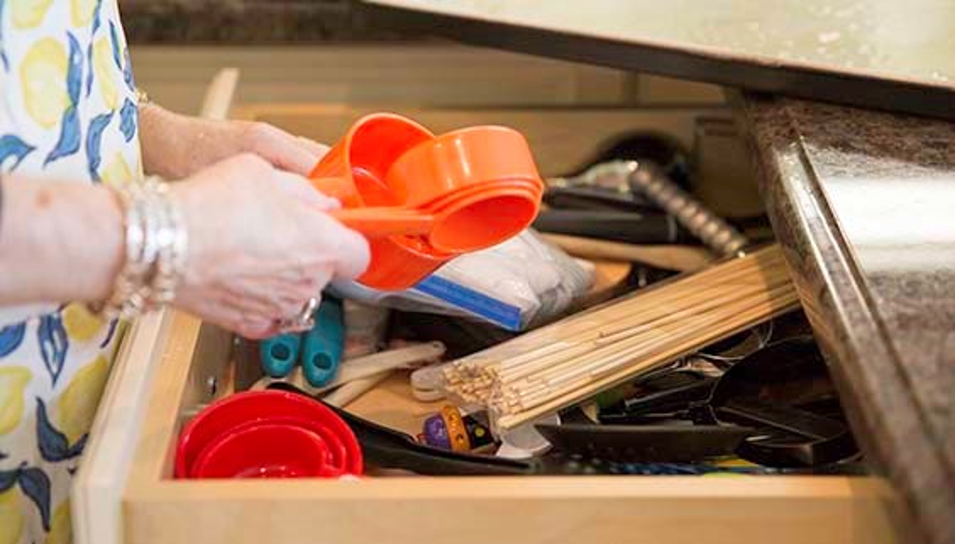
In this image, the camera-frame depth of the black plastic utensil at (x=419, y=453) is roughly 4 feet.
